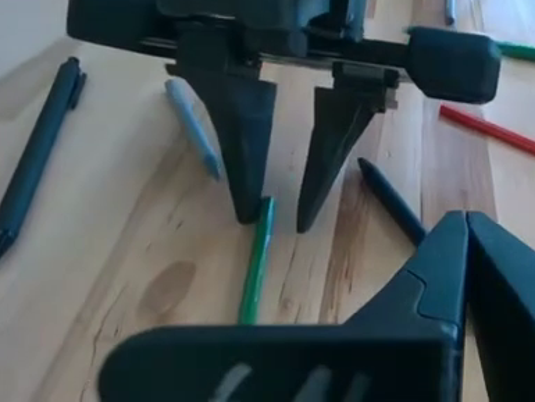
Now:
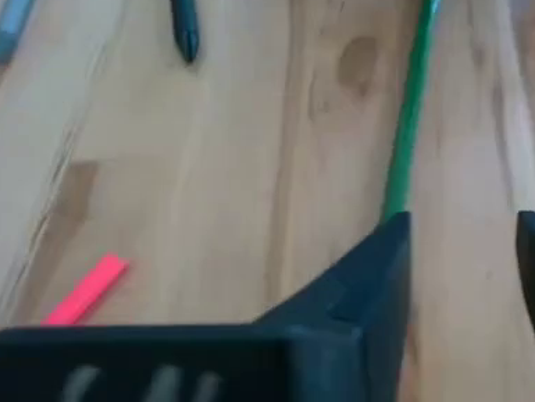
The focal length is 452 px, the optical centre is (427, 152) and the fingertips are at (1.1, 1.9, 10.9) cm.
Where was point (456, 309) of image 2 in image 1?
out of view
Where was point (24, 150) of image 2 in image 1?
out of view
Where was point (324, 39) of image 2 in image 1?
[147, 257]
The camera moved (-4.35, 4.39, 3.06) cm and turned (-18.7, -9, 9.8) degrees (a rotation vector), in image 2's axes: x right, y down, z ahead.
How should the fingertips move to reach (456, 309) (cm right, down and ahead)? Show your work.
Match in image 1: out of view, so can't triangulate
Estimated depth ≈ 13.7 cm
Right of the camera = (x − centre x) × depth / focal length = (456 − 427) × 13.7 / 452 = 0.9 cm
Down from the camera = (y − centre y) × depth / focal length = (309 − 152) × 13.7 / 452 = 4.8 cm
From the fingertips = (right, down, depth) − fingertips = (0.9, 4.8, 13.7) − (1.1, 1.9, 10.9) = (-0.2, 2.9, 2.8) cm
If I closed now, would that point be between the fingertips? no
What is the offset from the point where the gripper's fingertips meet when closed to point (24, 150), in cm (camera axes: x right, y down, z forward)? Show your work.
Match in image 1: out of view, so can't triangulate
Estimated depth ≈ 17.4 cm
Right of the camera ≈ -15.7 cm
Down from the camera ≈ -0.1 cm
From the fingertips = (right, down, depth) − fingertips = (-15.7, -0.1, 17.4) − (1.1, 1.9, 10.9) = (-16.8, -2.0, 6.5) cm
If I closed now, would that point be between the fingertips? no
